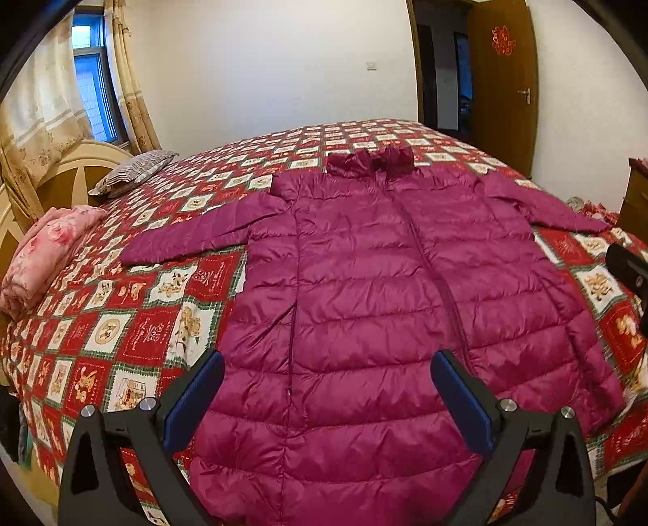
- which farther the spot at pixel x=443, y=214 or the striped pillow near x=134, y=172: striped pillow near x=134, y=172
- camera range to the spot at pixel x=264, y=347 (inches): 7.9
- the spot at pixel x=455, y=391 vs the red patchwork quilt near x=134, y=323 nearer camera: spot at pixel x=455, y=391
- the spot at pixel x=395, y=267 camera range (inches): 9.8
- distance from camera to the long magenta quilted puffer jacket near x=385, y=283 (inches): 9.2
